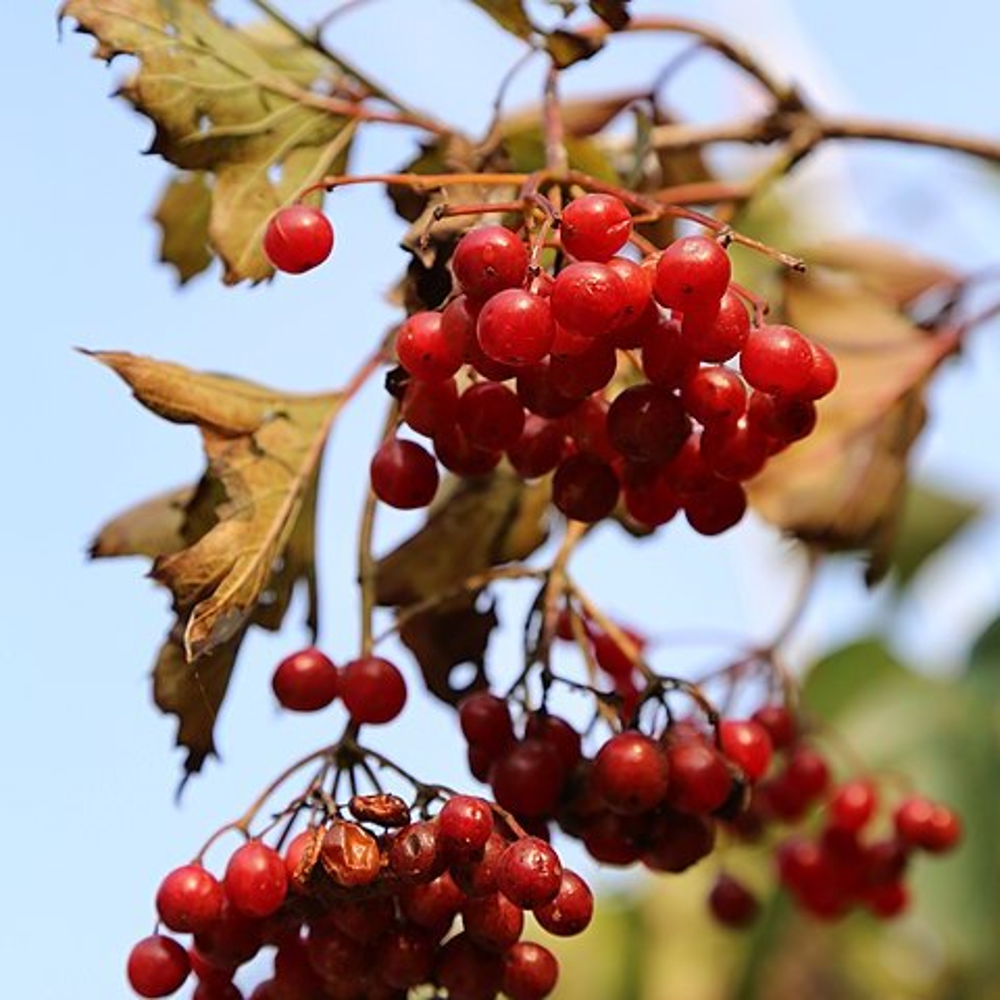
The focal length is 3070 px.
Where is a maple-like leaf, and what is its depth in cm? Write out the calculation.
Location: (221, 528)
Edges: (196, 769), (238, 382)
Size in the image = √((238 − 196)² + (769 − 382)²) = 389 px
True size ≈ 5.3 cm
Distance = focal length × true size / size in the image = 3070 × 5.3 / 389 = 41.8 cm
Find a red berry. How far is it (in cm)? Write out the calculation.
Location: (632, 773)
Edges: (621, 734), (640, 811)
Size in the image = √((640 − 621)² + (811 − 734)²) = 79 px
True size ≈ 1.0 cm
Distance = focal length × true size / size in the image = 3070 × 1.0 / 79 = 38.9 cm
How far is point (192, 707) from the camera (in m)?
0.406
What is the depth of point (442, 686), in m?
0.438
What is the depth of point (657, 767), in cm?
38.8
